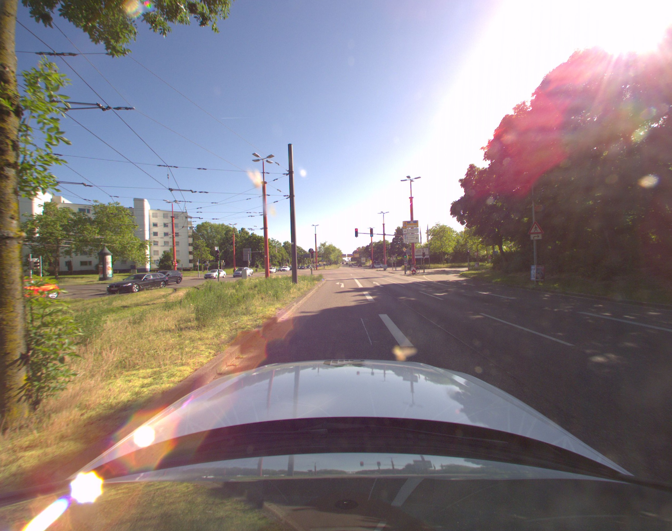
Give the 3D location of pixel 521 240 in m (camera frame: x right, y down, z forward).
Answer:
(13.43, -1.75, 18.64)

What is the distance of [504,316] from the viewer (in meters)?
7.10

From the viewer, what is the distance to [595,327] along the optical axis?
225 inches

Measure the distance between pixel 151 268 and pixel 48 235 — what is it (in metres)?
31.2

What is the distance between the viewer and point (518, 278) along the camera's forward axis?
18183 mm

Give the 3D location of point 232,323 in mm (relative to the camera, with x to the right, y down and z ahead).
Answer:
(-2587, 1416, 6026)

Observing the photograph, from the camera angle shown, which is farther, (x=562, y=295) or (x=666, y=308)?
(x=562, y=295)

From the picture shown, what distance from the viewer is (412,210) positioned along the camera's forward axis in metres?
33.1

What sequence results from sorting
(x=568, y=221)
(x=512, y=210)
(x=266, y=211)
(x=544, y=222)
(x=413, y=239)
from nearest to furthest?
(x=568, y=221)
(x=544, y=222)
(x=512, y=210)
(x=266, y=211)
(x=413, y=239)

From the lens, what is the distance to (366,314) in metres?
7.63

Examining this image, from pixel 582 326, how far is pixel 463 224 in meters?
22.6

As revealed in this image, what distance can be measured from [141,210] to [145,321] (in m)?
83.3

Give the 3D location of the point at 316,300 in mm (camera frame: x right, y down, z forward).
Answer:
(-1072, 1561, 11041)

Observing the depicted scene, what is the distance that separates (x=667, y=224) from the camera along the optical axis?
13861 millimetres

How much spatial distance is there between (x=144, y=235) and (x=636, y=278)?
9010 centimetres

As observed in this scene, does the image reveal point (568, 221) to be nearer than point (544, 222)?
Yes

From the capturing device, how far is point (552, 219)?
1530 centimetres

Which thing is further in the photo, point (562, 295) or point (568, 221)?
point (568, 221)

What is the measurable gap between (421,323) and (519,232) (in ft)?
55.4

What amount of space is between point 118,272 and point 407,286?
83.9 meters

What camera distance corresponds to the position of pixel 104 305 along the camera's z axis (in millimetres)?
10184

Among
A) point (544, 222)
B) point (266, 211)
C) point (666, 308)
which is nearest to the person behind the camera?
point (666, 308)

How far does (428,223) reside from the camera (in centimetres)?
5756
